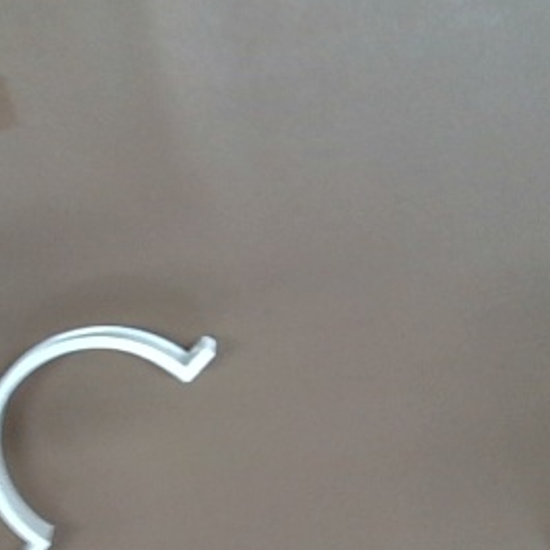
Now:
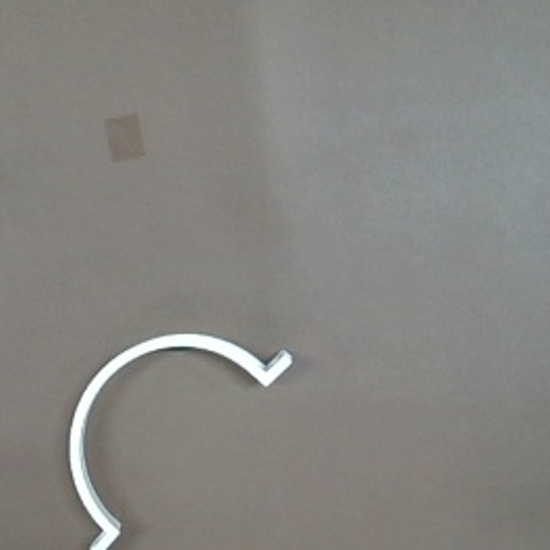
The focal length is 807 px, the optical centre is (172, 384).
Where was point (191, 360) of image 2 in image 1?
[104, 356]
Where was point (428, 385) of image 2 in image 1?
[372, 356]
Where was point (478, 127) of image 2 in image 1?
[417, 50]
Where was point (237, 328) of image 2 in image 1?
[151, 315]
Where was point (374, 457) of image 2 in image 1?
[316, 437]
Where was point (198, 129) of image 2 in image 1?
[78, 86]
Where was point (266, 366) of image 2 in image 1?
[188, 355]
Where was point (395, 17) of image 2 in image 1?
out of view
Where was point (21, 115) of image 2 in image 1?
out of view
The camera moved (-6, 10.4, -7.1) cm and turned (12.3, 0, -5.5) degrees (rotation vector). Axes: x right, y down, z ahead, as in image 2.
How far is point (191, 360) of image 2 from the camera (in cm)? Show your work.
Match in image 1: (104, 356)
Lens distortion: small
With the camera's turn undone = (104, 356) rotated by (-12.3, 0, 5.5) degrees = (98, 524)
Disparity in y = 524 - 360 = 164 px
Pixels from centre = 524 - 384 = 140 px
Depth = (focal length · move down - pixels from centre · move ahead) / disparity = (807 · 10.4 - 140 · (-7.1)) / 164 = (8392.8 - (-994)) / 164 = 9386.8 / 164 = 57.2 cm
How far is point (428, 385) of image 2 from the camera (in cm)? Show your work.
Match in image 1: (372, 356)
Lens distortion: small
With the camera's turn undone = (372, 356) rotated by (-12.3, 0, 5.5) degrees = (369, 550)
Disparity in y = 550 - 385 = 165 px
Pixels from centre = 550 - 384 = 166 px
Depth = (focal length · move down - pixels from centre · move ahead) / disparity = (807 · 10.4 - 166 · (-7.1)) / 165 = (8392.8 - (-1178.6)) / 165 = 9571.4 / 165 = 58.0 cm
